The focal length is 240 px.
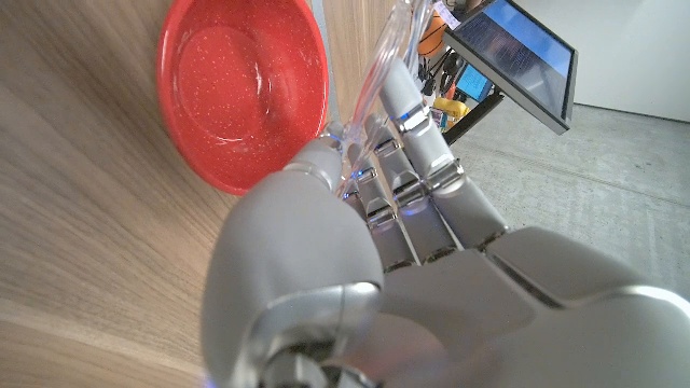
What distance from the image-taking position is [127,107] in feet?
0.563

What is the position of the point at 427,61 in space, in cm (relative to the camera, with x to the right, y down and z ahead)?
(26.8, -43.6, 78.7)

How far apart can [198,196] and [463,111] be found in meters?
1.319

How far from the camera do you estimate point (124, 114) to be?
0.172 metres

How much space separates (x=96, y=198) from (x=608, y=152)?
2.247 meters

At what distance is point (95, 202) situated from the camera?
0.175 m

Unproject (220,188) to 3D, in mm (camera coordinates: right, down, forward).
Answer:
(-102, -13, 195)

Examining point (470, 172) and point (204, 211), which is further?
point (470, 172)

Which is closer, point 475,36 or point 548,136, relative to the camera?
point 475,36

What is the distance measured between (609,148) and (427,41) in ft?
5.296

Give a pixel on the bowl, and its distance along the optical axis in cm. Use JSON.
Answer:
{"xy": [243, 92], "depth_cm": 23.8}

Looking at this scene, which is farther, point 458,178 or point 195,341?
point 195,341

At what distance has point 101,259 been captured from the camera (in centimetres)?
19.1

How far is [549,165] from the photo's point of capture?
146.7cm

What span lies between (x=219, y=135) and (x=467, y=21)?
30.34 inches

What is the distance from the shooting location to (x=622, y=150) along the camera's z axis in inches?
58.15

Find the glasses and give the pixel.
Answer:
(380, 74)

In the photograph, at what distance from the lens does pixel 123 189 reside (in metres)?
0.186

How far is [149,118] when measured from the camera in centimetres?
18.4
